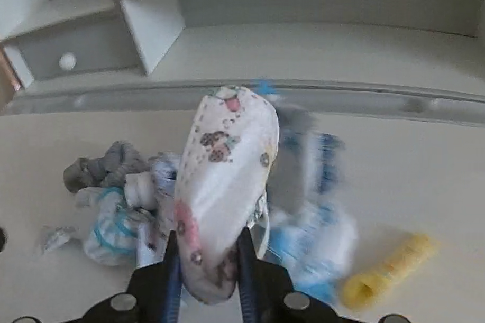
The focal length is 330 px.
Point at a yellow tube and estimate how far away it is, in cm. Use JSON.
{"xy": [371, 284], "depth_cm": 17.3}
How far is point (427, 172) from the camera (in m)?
0.224
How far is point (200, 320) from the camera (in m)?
0.192
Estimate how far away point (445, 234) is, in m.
0.186
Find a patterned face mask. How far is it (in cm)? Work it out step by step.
Pixel: (232, 141)
Edge pixels: (199, 300), (242, 87)
Size in the image = sqrt((242 - 199)**2 + (300 - 87)**2) = 217 px
Real size ~ 8.2 cm
Distance from the camera = focal length * real size / size in the image = 330 * 8.2 / 217 = 12.5 cm
